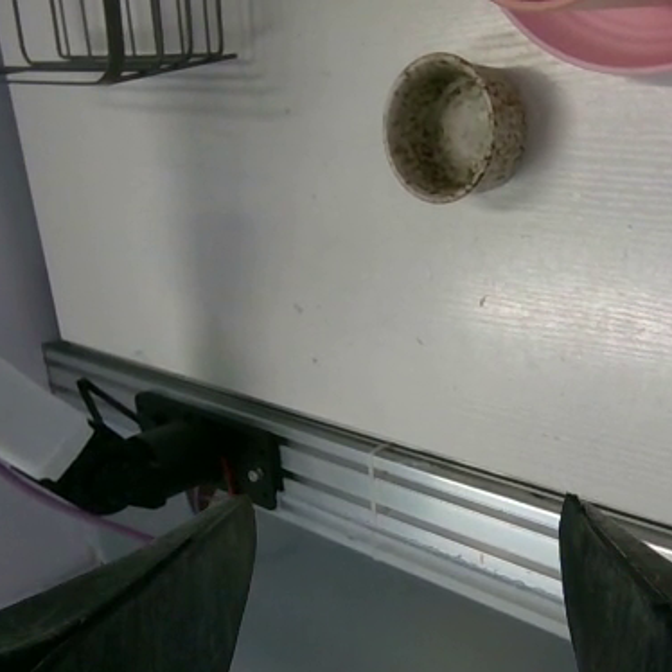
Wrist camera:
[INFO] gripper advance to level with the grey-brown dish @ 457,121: 300 mm
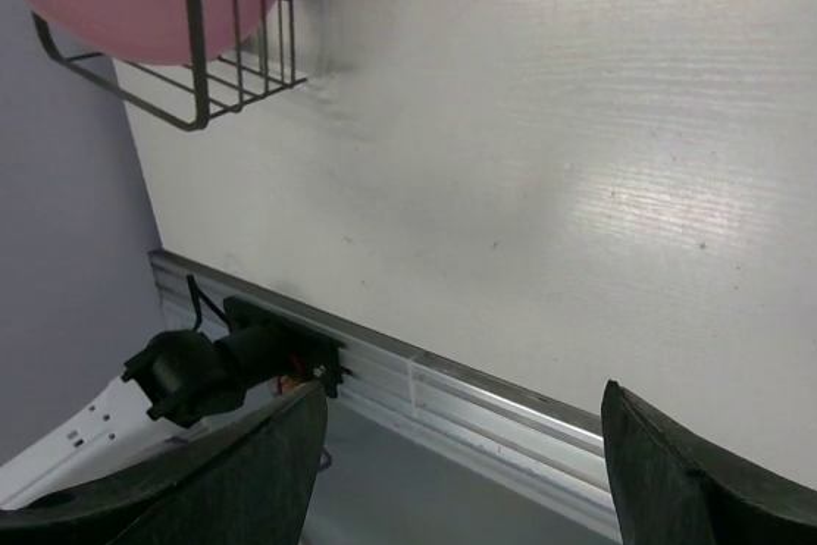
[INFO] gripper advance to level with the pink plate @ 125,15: 313 mm
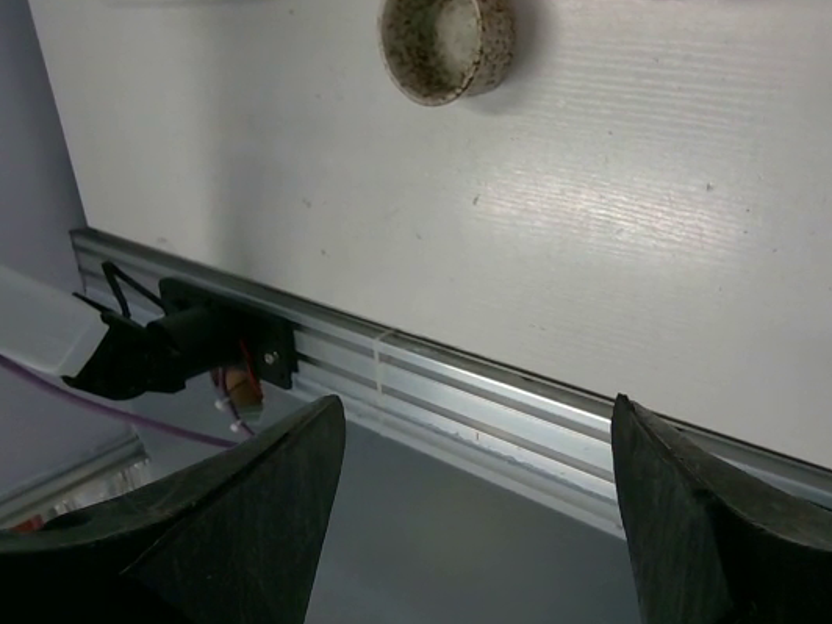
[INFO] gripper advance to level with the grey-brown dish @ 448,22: 285 mm
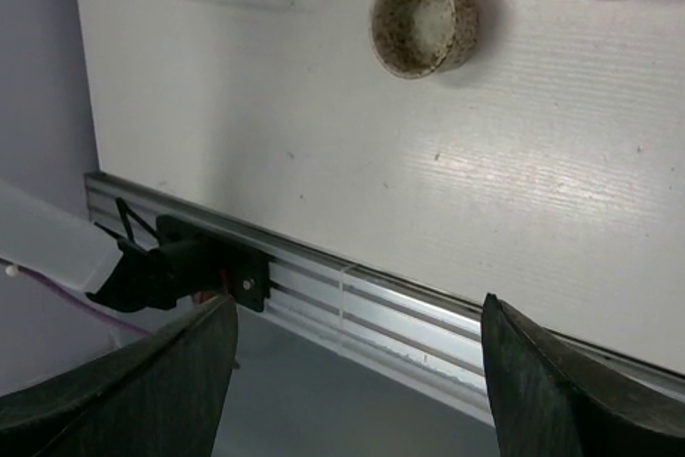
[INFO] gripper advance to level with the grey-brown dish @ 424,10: 306 mm
